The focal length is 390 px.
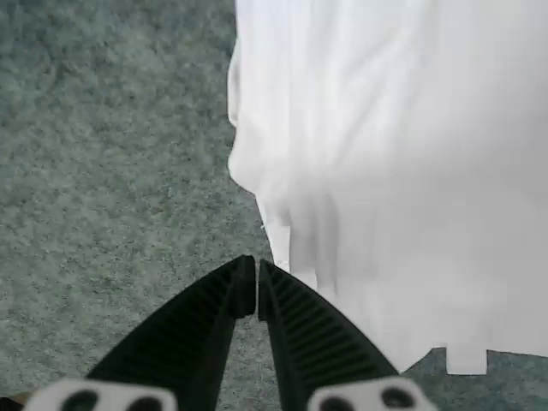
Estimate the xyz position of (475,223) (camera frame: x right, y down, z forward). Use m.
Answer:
(0.072, 0.007, 0.143)

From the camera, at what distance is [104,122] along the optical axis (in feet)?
0.434

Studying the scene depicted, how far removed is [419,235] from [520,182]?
3.8 cm

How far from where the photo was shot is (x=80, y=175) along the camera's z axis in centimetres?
14.5

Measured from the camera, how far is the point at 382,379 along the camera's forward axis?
8.0cm

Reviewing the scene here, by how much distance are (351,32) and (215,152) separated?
58 mm

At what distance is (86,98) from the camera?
12.8 centimetres

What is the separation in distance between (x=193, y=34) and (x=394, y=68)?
6.1 centimetres

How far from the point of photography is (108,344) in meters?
0.200

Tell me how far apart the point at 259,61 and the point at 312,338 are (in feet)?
0.265

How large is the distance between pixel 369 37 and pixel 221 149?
59 millimetres

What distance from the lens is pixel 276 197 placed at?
0.142 m

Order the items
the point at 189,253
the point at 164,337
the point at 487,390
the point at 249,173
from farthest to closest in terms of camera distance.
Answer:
1. the point at 487,390
2. the point at 189,253
3. the point at 249,173
4. the point at 164,337

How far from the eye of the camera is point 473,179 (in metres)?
0.133

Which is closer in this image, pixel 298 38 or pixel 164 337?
pixel 164 337

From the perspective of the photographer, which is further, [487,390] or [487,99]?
[487,390]

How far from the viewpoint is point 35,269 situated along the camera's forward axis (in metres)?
0.174

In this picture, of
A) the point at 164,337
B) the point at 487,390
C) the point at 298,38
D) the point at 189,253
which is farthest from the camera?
the point at 487,390

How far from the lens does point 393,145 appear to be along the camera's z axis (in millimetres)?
128

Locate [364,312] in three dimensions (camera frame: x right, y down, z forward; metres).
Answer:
(0.034, 0.044, 0.161)

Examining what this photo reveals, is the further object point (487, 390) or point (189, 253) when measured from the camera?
point (487, 390)

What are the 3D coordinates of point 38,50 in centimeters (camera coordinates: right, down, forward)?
(-7.6, -4.9, 12.1)

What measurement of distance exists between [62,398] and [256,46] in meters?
0.099
